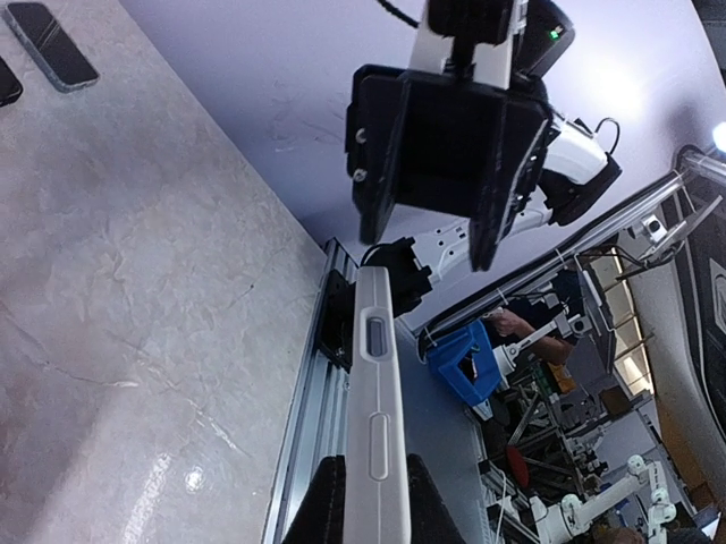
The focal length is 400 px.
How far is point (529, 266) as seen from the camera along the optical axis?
2.535 feet

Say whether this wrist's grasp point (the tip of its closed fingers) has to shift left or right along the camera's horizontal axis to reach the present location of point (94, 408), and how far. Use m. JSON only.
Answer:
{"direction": "left", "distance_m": 0.173}

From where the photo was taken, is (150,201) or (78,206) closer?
(78,206)

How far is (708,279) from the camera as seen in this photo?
2921 millimetres

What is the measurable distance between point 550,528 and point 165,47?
51.55 inches

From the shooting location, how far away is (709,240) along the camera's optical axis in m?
2.738

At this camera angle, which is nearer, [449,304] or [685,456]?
[449,304]

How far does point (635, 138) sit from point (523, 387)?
137.41 inches

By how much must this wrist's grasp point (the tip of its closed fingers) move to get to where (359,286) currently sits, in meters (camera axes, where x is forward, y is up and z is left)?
(0.042, 0.046, 0.003)

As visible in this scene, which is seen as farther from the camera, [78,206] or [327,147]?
[327,147]

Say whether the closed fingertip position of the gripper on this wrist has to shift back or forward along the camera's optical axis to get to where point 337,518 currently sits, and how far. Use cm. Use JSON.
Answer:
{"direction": "back", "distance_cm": 2.9}

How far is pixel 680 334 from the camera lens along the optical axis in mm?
3716

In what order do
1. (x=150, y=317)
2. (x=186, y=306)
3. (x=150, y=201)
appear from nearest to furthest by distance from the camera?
(x=150, y=317) < (x=186, y=306) < (x=150, y=201)

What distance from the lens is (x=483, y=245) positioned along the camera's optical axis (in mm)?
166

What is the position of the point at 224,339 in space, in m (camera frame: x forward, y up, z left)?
(0.355, -0.062, 0.131)

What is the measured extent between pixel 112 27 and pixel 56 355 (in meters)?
0.506

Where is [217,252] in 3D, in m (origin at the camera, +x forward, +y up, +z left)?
(0.419, 0.022, 0.161)

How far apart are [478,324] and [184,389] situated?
846 millimetres

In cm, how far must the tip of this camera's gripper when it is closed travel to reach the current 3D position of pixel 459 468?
66.3

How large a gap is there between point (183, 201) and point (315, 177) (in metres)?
0.332

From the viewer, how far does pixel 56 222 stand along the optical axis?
0.798 ft

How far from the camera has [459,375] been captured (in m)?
0.796

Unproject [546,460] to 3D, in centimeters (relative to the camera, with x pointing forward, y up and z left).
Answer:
(306.6, -168.2, -162.5)

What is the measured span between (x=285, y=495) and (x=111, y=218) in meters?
0.284

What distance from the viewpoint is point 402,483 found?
0.224 feet

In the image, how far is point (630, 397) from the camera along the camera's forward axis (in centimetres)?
302.6

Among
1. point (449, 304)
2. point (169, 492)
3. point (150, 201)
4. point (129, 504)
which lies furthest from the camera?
point (449, 304)
